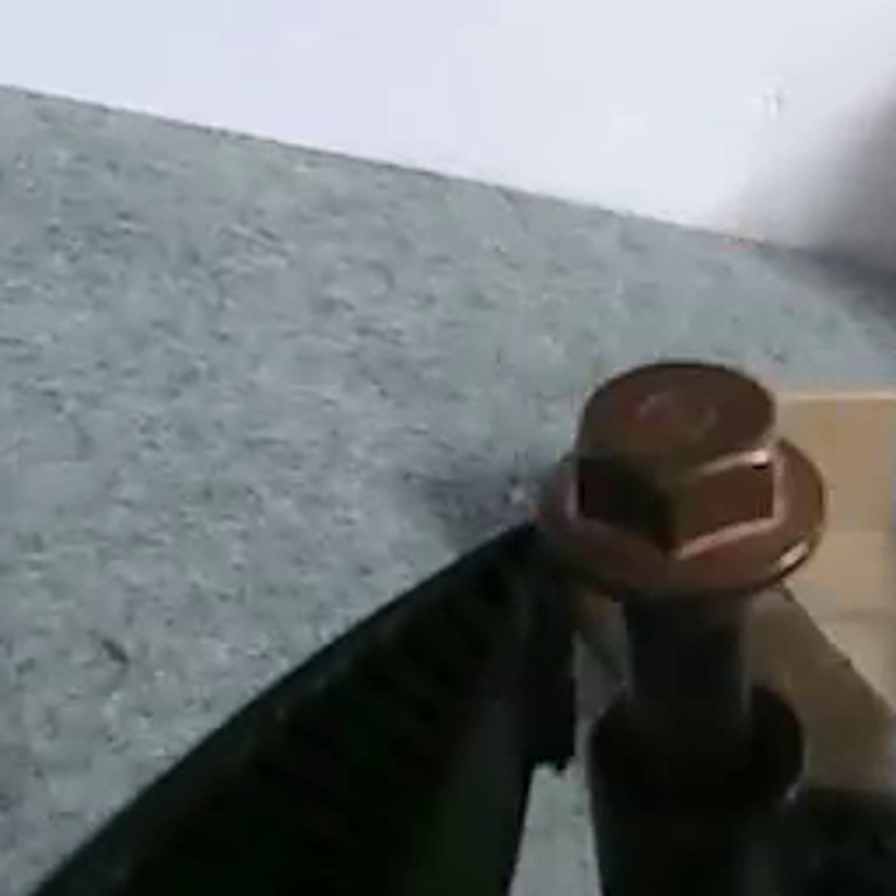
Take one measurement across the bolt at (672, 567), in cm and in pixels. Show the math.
Actual size ≈ 1.7 cm
Endpoints: (545, 526), (755, 594)
Apparent size = √((755 - 545)² + (594 - 526)²) = 221 px
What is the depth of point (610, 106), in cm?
53.6
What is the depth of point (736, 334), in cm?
52.7
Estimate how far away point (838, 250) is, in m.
0.63
